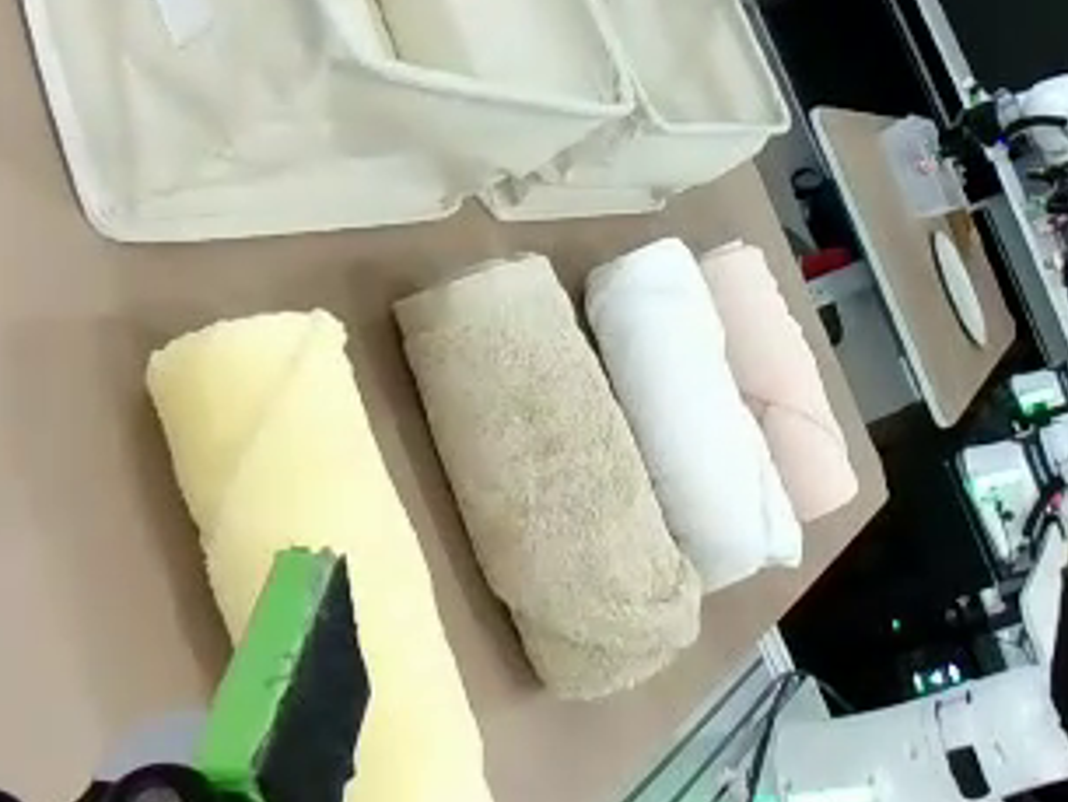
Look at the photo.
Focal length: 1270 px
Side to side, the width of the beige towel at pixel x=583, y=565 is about 8.8 cm.
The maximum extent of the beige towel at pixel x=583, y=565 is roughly 20.3 cm.
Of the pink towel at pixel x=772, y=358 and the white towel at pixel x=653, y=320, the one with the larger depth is the pink towel.
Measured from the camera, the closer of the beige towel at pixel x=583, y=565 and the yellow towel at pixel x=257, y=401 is the yellow towel.
